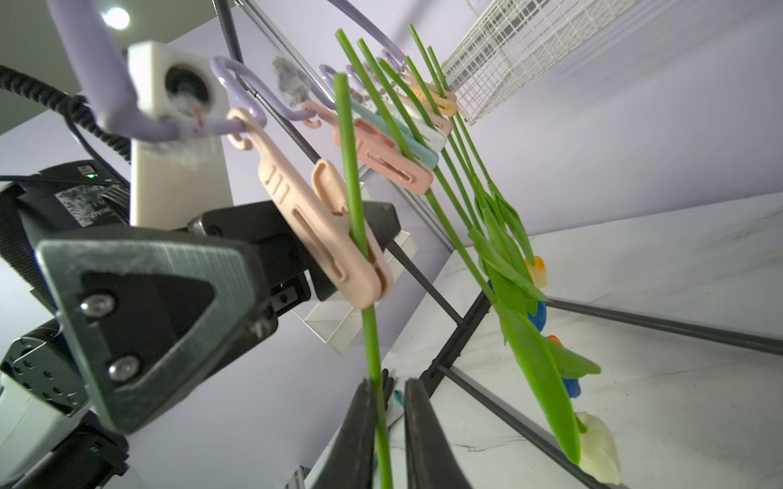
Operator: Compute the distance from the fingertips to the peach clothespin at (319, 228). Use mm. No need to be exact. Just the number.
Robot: 59
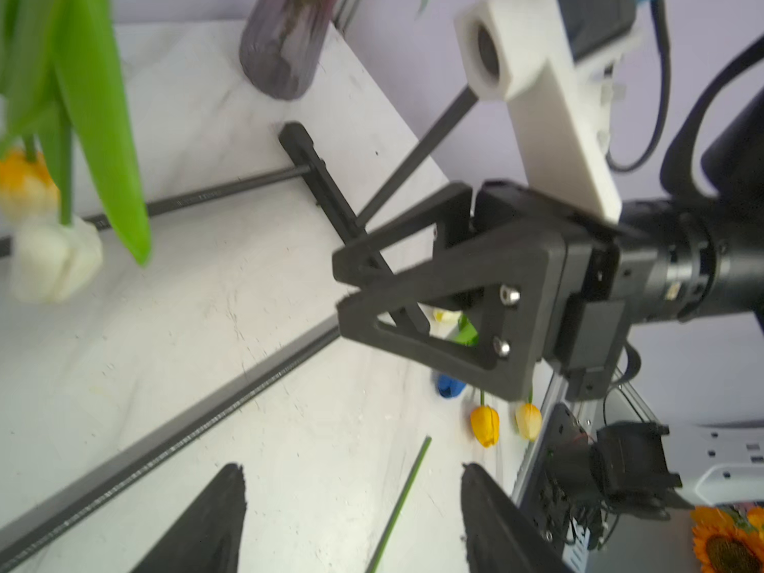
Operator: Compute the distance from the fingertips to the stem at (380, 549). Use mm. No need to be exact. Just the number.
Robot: 292
